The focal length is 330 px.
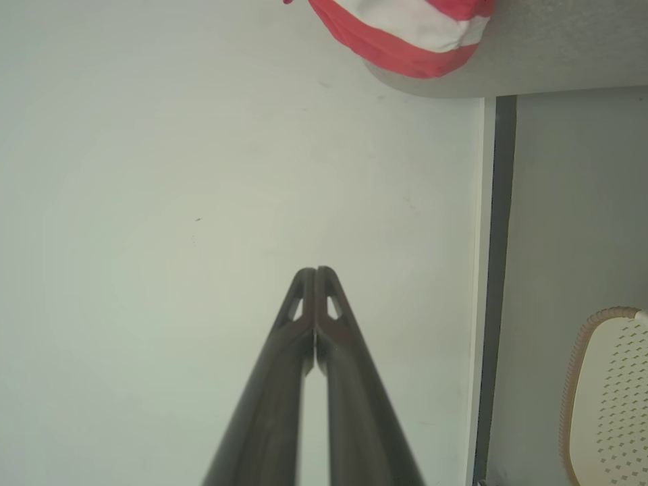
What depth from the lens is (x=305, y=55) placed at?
48.4cm

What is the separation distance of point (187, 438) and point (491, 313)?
71.0cm

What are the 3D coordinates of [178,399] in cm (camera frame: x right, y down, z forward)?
(-29.1, 31.2, 65.3)

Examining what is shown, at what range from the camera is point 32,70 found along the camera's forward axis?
42.7cm

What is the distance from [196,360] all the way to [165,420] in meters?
0.16

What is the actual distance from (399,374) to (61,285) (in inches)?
26.35

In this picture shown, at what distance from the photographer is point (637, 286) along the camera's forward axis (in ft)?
1.40

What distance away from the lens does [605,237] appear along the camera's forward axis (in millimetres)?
461

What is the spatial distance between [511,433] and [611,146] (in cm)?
65.8

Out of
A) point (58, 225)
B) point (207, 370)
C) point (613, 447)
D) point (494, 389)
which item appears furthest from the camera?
point (494, 389)

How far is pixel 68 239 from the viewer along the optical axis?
0.51 metres

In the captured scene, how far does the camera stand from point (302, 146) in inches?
20.82

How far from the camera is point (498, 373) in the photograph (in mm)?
781

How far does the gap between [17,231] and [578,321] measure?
90.3 cm

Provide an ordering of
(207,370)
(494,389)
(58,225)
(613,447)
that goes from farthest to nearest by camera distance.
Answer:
(494,389)
(207,370)
(58,225)
(613,447)

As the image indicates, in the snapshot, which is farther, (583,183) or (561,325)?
(561,325)

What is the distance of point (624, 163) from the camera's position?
1.355ft

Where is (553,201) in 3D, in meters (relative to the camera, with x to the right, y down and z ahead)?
(0.383, -0.070, 0.543)

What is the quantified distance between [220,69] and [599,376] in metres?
0.64

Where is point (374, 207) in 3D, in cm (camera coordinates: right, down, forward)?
(8.9, -6.3, 58.7)

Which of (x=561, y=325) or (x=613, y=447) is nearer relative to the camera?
(x=613, y=447)

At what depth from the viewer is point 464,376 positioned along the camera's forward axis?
0.77 metres

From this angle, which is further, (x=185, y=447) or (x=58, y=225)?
(x=185, y=447)
